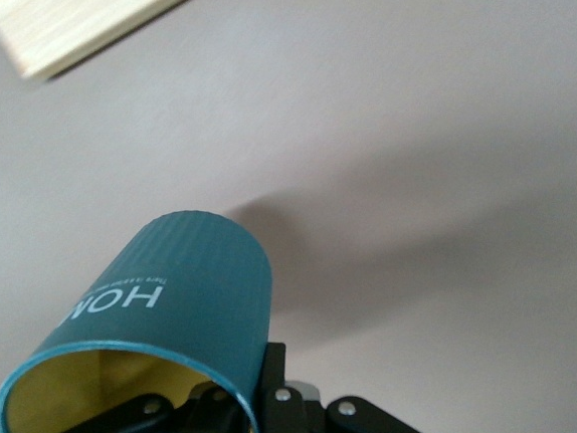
* **camera depth of the ribbed cup near x=182, y=283:** 5.0 inches.
* **point x=291, y=235 distance to camera:** 10.4 inches.
* **measured depth of point x=363, y=93:** 9.5 inches.
* **real distance point x=335, y=251 to the ribbed cup near x=182, y=283:** 6.1 inches.
* **point x=499, y=299 depth value:** 10.3 inches.
* **measured depth of point x=407, y=352:** 10.9 inches.
* **3D dist point x=291, y=235 to point x=499, y=299:** 5.9 inches.
